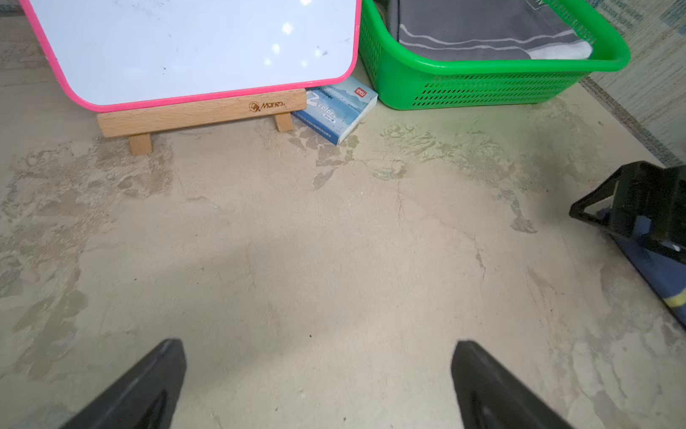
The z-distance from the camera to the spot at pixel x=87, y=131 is 0.275 m.
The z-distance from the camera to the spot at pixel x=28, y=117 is 0.267 m.
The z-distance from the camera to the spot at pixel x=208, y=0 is 0.218 m.
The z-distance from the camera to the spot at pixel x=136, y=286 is 0.228 m.
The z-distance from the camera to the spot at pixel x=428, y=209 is 0.329 m.
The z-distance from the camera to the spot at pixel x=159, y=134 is 0.292 m.
